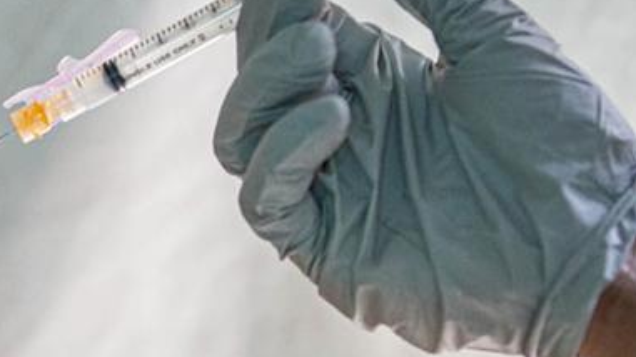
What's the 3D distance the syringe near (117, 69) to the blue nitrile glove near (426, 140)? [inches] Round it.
4 in
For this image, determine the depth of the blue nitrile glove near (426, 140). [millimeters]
556 mm
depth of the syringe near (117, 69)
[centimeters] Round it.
60 cm
